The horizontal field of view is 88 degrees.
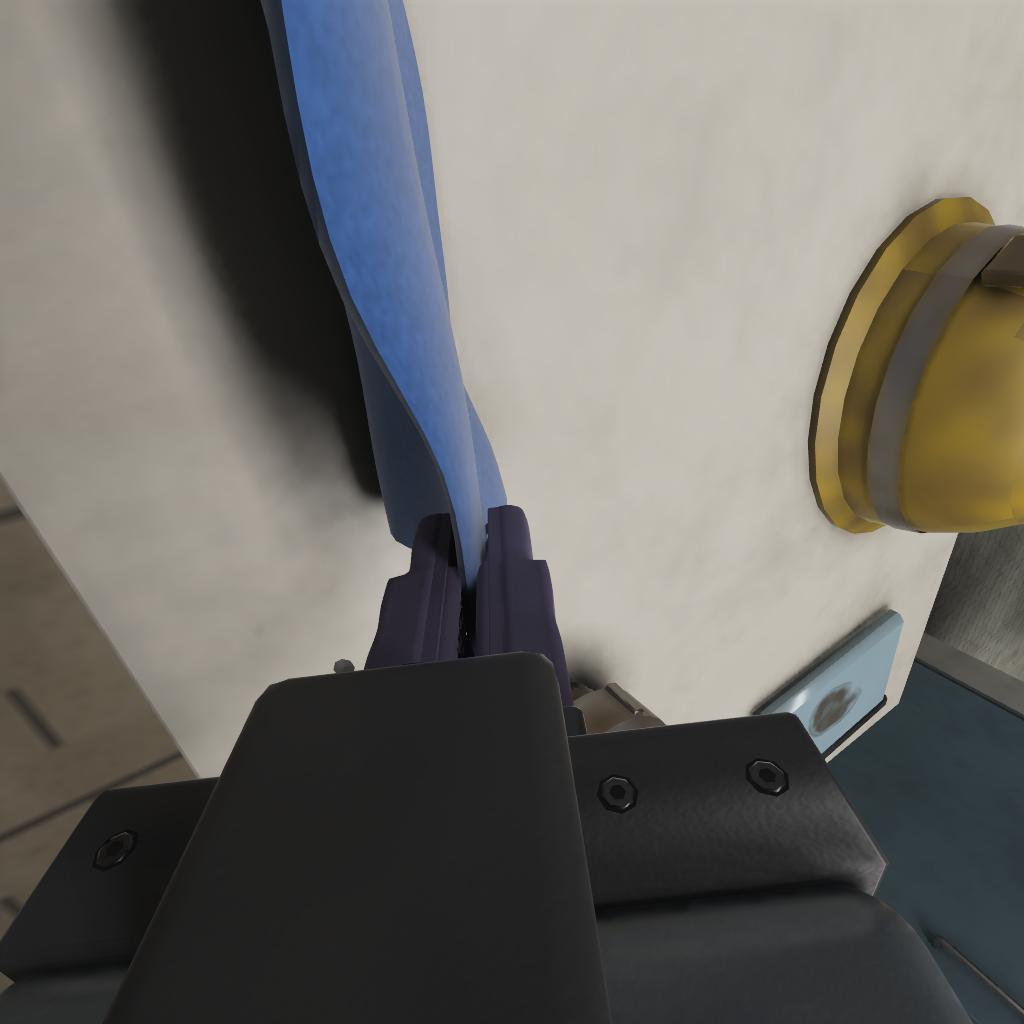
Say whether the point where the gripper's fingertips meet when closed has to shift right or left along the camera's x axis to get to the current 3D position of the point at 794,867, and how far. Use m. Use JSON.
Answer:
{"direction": "right", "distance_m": 0.039}

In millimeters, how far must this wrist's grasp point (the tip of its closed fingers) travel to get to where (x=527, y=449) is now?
130

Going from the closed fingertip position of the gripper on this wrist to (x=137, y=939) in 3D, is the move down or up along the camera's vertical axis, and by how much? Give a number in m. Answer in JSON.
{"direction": "down", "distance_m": 0.034}

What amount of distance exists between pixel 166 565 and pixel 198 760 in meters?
0.105

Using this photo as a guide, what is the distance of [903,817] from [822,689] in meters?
2.029

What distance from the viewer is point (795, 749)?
6.5 cm

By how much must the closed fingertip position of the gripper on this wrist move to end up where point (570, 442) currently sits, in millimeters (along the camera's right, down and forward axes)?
(43, -50, 134)

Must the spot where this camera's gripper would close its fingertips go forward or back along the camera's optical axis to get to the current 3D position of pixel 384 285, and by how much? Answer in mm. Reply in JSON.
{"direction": "back", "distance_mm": 58}

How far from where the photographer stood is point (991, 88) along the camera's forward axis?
14.18 inches

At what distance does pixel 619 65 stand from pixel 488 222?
0.089m

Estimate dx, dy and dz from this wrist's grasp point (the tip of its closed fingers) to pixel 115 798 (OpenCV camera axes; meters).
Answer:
(-0.042, 0.027, -0.087)

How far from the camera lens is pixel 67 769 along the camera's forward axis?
102.6 centimetres

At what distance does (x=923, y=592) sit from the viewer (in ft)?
2.216

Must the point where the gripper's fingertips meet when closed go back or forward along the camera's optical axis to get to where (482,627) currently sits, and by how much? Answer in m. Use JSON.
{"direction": "back", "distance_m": 0.050}

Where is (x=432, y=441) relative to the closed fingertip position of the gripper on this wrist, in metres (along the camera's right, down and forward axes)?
(-0.006, -0.026, -0.048)

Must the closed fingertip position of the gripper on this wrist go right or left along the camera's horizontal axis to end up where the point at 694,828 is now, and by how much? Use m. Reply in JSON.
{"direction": "right", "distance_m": 0.030}

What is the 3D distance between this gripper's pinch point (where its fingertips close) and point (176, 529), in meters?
0.132

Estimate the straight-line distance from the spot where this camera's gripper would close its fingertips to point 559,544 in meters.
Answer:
0.164

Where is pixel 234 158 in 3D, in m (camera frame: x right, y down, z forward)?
(-0.092, -0.117, 0.174)

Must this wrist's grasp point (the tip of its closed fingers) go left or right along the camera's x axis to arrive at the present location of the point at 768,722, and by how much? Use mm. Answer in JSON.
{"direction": "right", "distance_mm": 44}
